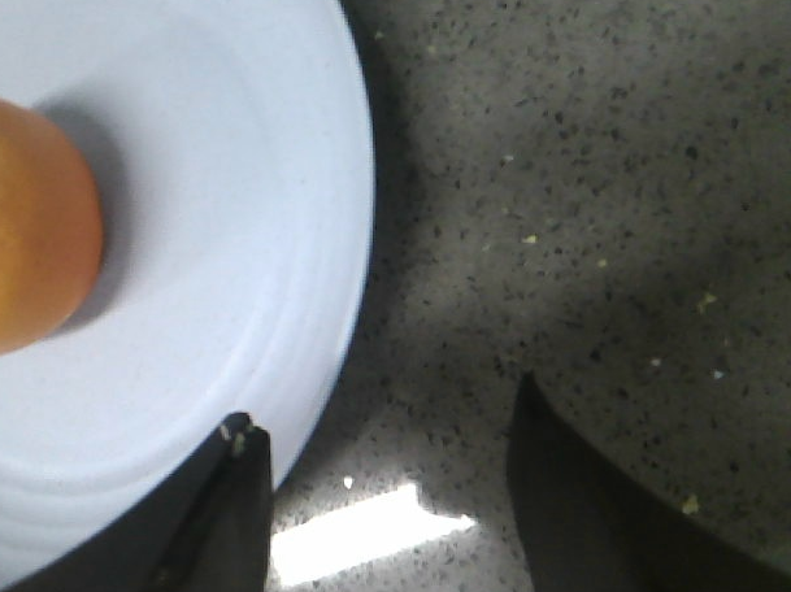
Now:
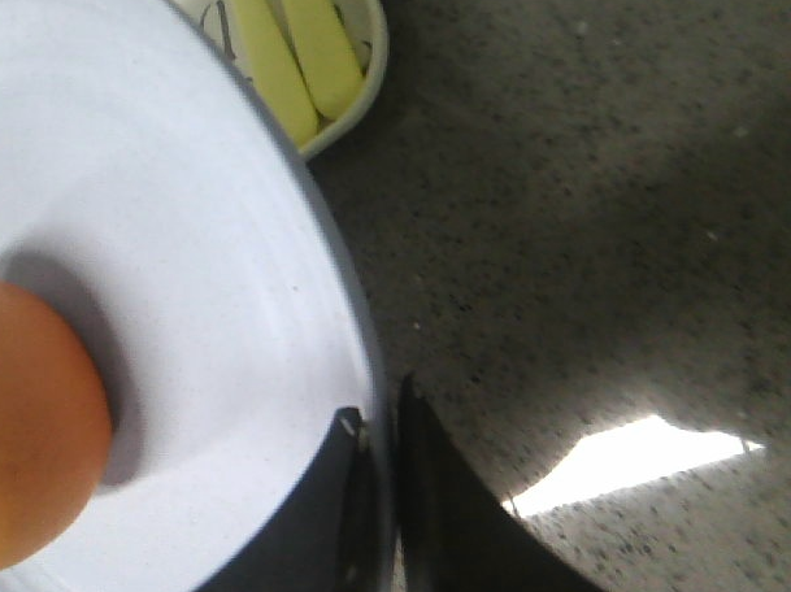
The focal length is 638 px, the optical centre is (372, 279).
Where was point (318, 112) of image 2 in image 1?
out of view
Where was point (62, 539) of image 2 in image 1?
out of view
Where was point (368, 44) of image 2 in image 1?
out of view
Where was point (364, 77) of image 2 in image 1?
out of view
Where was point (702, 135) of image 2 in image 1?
out of view
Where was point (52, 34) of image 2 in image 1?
out of view
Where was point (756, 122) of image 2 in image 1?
out of view
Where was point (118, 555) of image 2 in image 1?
out of view
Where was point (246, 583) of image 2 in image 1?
on the gripper
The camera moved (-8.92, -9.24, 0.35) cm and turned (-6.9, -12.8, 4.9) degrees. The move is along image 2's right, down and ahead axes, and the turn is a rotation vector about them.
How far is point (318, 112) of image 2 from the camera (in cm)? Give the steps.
Match in image 1: out of view, so can't triangulate
Depth by eye: about 24.3 cm
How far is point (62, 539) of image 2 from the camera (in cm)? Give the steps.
Match in image 1: out of view, so can't triangulate
Depth by eye: about 17.9 cm
